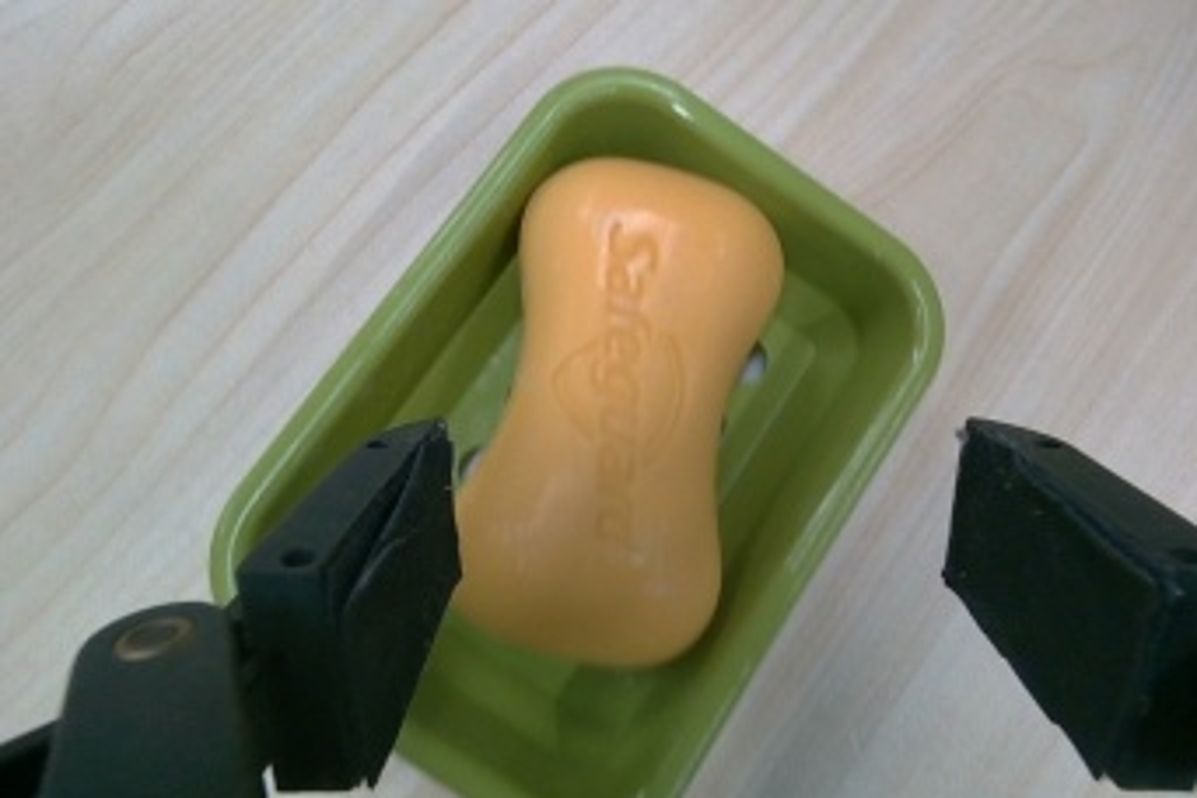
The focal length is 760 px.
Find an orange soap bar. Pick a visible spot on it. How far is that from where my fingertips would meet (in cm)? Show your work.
Where the fingertips would meet: at (695, 471), depth ≈ 11.4 cm
Orange soap bar: at (631, 411), depth ≈ 12.9 cm
Forward = object depth - fingertip depth = 12.9 - 11.4 = 1.5 cm
Right of the fingertips ≈ -0.9 cm
Down from the fingertips ≈ -0.9 cm
Total distance = √(forward² + right² + down²) = √(1.5² + (-0.9)² + (-0.9)²) = 2.0 cm
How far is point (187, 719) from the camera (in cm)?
5.6
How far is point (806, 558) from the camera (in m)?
0.138
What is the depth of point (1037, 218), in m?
0.191
